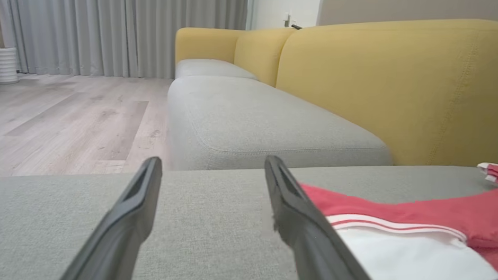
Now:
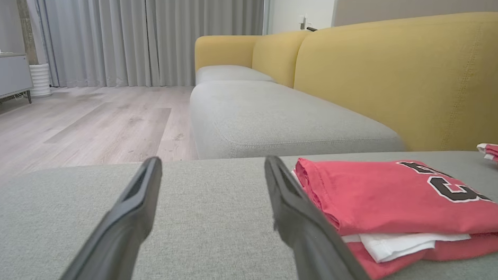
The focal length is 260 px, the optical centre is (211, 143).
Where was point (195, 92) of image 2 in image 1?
[173, 88]
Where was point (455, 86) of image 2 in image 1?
[448, 96]
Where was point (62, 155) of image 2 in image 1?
[23, 150]
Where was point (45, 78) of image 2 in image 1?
[11, 63]
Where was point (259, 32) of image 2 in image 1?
[242, 26]
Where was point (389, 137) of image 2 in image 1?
[377, 147]
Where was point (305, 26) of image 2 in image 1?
[290, 24]
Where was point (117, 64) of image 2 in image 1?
[93, 52]
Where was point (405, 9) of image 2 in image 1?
[393, 12]
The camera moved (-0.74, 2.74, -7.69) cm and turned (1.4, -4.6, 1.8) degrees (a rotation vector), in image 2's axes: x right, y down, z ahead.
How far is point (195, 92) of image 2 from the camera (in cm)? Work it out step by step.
Same point in image 1: (173, 88)
Lens distortion: small
Corrected for the turn = (173, 88) rotated by (-1.4, 4.6, -1.8) degrees = (193, 96)
Parallax in y = 96 - 92 = 4 px, too small to triangulate
Depth by eye ≈ 142.6 cm
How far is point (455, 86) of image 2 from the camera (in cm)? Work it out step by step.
Same point in image 1: (448, 96)
Lens distortion: too large to triangulate
Depth by eye ≈ 63.1 cm
